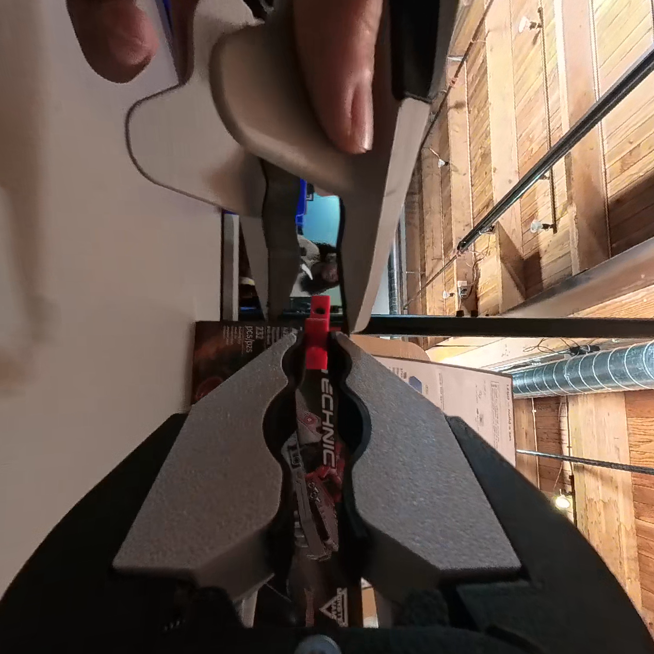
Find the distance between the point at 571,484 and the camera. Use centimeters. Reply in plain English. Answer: It's about 380.9cm away.
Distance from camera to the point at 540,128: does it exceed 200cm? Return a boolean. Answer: True
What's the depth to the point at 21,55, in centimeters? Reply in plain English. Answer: Estimated at 14.1cm.
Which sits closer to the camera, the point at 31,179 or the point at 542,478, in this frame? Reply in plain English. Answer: I'd say the point at 31,179.
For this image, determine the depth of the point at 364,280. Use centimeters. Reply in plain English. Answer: 12.6cm from the camera.
